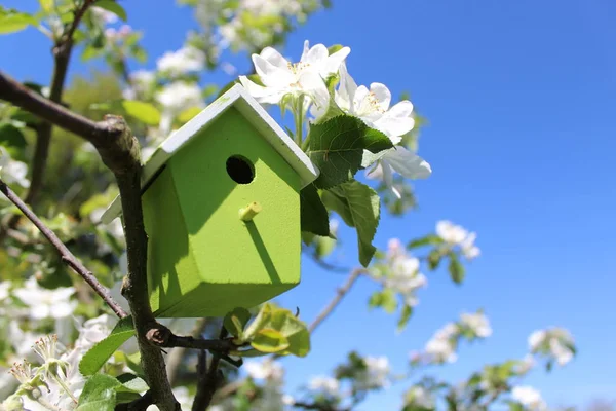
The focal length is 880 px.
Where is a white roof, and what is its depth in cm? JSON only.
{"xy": [212, 115], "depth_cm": 35.1}
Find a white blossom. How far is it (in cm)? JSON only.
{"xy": [295, 75], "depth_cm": 38.6}
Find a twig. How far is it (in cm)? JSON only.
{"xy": [188, 341], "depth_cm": 31.2}
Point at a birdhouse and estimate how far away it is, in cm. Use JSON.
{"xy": [222, 211], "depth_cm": 34.9}
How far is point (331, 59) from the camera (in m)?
0.38
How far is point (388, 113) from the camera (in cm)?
39.1
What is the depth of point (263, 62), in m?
0.39
